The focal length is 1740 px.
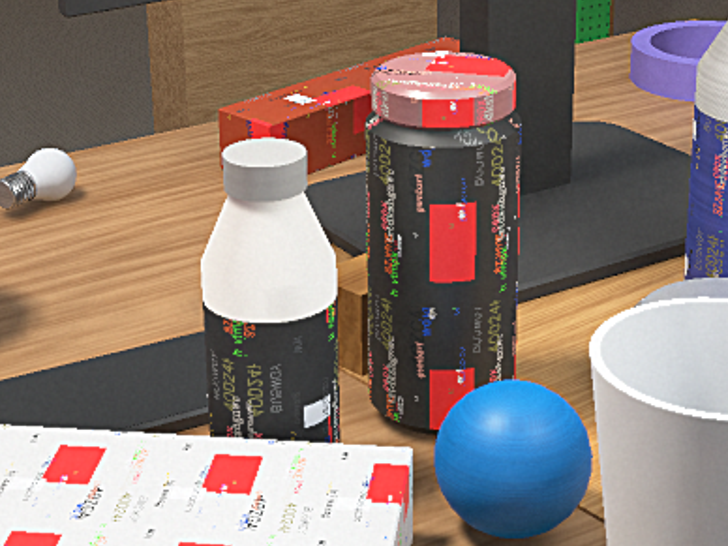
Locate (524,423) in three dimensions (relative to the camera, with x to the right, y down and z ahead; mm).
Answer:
(56, 52, 611)

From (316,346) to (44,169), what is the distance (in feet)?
1.141

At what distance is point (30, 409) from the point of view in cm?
71.4

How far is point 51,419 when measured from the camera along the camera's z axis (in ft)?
2.319

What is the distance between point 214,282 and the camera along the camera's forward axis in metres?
0.621

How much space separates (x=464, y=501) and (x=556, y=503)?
1.26 inches

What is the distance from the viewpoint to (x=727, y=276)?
775mm

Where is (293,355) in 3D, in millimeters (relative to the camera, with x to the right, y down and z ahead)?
(-25, 30, 625)

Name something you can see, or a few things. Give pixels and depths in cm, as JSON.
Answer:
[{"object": "box", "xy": [149, 524], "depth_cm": 58.0}, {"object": "jar", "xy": [441, 233], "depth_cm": 66.3}, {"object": "bulb", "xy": [38, 179], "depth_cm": 92.7}]

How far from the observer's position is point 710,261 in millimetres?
779

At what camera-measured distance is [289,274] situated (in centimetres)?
61.4

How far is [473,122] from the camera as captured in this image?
2.129 ft

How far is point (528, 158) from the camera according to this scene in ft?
2.978
